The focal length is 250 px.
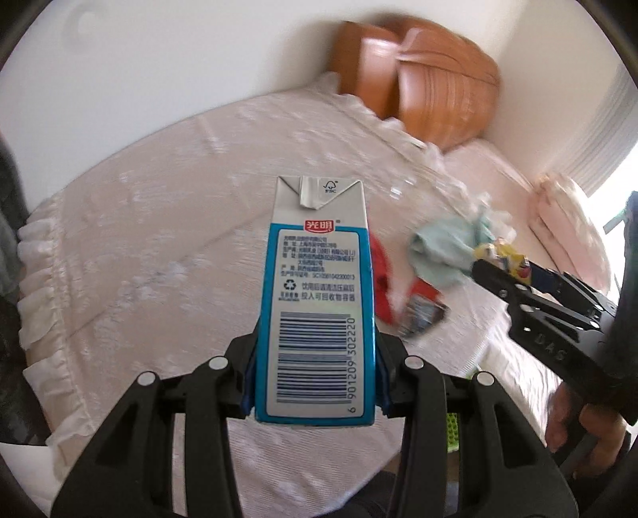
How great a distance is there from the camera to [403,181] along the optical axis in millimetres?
356

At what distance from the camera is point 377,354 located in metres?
0.09

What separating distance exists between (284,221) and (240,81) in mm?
467

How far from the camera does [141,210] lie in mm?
259

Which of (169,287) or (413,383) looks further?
(169,287)

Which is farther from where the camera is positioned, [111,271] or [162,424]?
[111,271]

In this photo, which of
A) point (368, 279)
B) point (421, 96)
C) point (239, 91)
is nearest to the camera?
point (368, 279)

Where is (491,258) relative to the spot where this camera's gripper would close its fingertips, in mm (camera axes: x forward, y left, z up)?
(24, -137, 36)

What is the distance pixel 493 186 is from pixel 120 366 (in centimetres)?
149.4

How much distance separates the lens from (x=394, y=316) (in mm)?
246

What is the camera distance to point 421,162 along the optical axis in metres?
0.38

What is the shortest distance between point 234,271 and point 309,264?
0.583 feet

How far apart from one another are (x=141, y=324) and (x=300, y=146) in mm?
327

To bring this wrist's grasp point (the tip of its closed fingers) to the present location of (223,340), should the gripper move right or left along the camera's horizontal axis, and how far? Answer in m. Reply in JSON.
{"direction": "left", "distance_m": 0.085}

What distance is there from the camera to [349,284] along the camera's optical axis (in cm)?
8.8

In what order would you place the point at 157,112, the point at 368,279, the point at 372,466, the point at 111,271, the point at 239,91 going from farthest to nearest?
the point at 239,91
the point at 157,112
the point at 111,271
the point at 372,466
the point at 368,279

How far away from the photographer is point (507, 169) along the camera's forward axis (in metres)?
1.15

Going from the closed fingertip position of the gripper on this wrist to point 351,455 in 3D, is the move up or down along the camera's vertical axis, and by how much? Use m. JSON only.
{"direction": "down", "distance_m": 0.150}

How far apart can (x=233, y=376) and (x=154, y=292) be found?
7.94 inches

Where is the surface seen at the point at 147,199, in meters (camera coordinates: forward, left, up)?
(0.268, 0.226, 0.083)

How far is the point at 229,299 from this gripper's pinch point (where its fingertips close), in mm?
130

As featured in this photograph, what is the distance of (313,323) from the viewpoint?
0.08 metres

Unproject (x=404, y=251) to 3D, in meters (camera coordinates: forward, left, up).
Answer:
(0.293, -0.113, 0.011)

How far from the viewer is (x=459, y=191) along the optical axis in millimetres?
371

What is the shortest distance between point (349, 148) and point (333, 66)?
0.27 metres

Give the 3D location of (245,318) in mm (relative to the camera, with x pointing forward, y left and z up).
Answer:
(225, 66, -56)

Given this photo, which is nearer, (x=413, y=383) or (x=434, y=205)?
(x=413, y=383)
